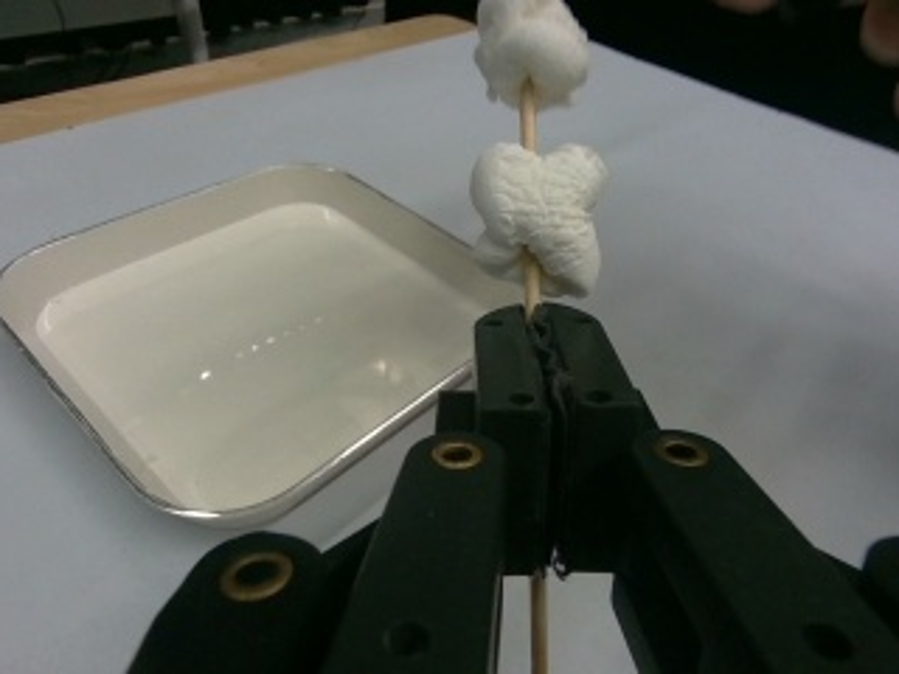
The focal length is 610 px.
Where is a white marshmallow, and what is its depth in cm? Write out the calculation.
Position in the image: (535, 192)
Edge pixels: (482, 214), (592, 221)
Span in pixels = √((592 - 482)² + (221 - 214)²) = 110 px
Physical span ≈ 2.2 cm
Distance = focal length · physical span / span in pixels = 610 · 2.2 / 110 = 12.2 cm
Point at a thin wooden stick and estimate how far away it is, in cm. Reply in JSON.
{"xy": [529, 268], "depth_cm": 12.0}
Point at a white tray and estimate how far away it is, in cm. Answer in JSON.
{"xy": [240, 324], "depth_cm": 23.4}
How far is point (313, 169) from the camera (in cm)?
29.0
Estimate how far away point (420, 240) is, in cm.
26.7
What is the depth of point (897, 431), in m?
0.23
